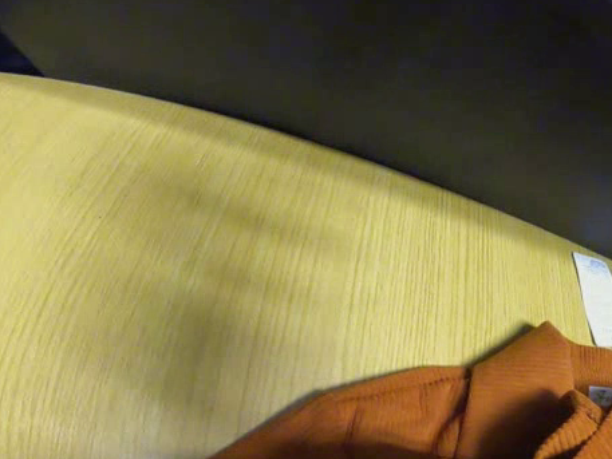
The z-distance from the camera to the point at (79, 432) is one hundred forty millimetres.
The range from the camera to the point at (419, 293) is two hundred three millimetres.
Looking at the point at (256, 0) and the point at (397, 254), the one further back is the point at (397, 254).
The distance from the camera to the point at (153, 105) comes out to two hundred twenty-nine millimetres.
